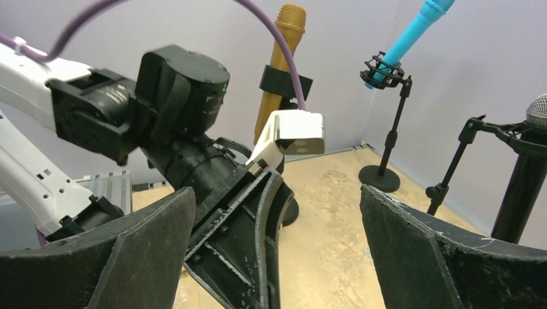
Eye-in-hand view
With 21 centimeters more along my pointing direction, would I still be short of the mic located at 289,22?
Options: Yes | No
Yes
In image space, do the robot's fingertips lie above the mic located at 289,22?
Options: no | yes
no
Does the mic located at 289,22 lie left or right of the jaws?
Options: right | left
right
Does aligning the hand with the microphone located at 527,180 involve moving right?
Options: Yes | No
Yes
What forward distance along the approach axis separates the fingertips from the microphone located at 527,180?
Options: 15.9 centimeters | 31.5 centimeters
15.9 centimeters
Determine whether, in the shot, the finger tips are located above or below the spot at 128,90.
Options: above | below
below
